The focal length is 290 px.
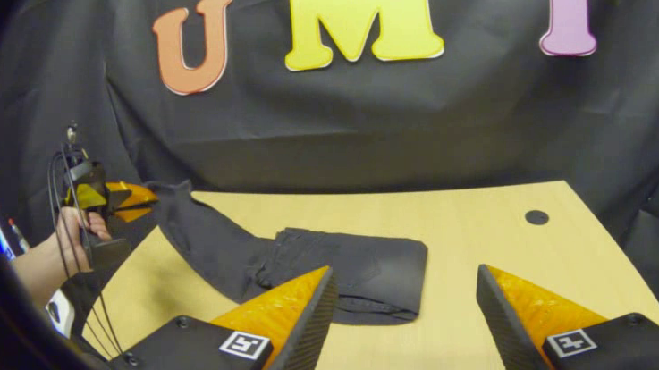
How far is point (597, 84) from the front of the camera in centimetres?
41.3

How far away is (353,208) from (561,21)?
2.306 ft

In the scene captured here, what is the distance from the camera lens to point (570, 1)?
326mm

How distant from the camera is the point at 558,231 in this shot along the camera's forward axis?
0.45m

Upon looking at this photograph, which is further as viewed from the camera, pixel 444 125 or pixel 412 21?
pixel 444 125

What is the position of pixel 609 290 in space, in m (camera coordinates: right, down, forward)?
(0.440, 0.230, 0.279)

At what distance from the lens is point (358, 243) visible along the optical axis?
1.774 feet

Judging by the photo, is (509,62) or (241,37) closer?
(509,62)

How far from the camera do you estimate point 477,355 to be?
0.30m

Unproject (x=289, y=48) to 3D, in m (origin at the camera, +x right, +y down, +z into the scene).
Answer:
(-0.108, -0.339, 0.582)

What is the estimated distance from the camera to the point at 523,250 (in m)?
0.45

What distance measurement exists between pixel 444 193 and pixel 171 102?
799mm

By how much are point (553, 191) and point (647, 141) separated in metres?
0.36

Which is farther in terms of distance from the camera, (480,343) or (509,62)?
(509,62)

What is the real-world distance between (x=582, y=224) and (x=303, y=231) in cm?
60.6

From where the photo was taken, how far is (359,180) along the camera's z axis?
2.425ft

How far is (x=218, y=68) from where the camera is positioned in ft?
2.03

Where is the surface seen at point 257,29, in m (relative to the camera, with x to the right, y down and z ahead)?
(-0.193, -0.391, 0.563)

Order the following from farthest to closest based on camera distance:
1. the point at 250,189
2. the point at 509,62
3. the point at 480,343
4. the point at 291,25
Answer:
the point at 250,189
the point at 291,25
the point at 509,62
the point at 480,343

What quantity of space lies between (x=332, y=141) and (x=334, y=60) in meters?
0.22

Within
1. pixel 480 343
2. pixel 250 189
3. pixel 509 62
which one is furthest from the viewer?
pixel 250 189

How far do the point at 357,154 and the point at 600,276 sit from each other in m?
0.61

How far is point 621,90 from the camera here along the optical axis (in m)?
0.39
